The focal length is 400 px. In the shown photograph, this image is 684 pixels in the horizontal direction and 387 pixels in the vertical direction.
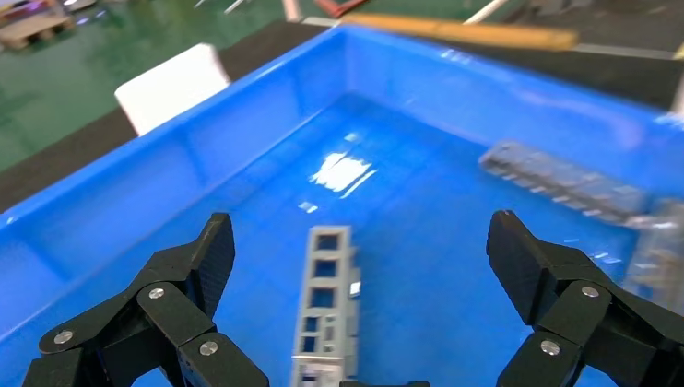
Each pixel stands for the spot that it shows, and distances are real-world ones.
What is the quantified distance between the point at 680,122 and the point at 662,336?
0.254 meters

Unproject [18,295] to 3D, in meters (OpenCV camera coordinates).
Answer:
(-0.213, 0.067, 0.257)

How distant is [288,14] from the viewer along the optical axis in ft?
2.674

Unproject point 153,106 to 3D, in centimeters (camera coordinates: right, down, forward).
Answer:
(-21.1, -9.7, 44.7)

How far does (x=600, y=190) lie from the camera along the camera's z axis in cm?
30.7

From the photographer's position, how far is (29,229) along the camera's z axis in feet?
0.811

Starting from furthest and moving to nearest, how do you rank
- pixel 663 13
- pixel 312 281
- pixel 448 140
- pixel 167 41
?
1. pixel 167 41
2. pixel 663 13
3. pixel 448 140
4. pixel 312 281

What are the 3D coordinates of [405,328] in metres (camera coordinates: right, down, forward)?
(0.040, 0.086, 0.253)

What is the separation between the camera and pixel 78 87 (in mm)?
3491

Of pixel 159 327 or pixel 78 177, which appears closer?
pixel 159 327

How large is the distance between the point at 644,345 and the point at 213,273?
0.396 feet

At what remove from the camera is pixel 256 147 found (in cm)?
37.3

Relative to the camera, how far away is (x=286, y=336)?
0.254m

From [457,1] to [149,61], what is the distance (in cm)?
297.9

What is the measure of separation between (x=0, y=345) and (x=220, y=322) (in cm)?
14.5

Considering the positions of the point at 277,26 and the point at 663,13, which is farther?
the point at 663,13

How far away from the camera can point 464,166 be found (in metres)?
0.351

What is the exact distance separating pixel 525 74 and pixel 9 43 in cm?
547.4

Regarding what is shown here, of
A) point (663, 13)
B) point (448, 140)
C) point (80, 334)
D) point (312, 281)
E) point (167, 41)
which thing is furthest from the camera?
point (167, 41)

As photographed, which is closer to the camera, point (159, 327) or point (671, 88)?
point (159, 327)

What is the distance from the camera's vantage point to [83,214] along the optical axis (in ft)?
0.889

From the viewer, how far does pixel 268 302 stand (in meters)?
0.271

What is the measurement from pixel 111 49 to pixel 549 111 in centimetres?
458.7
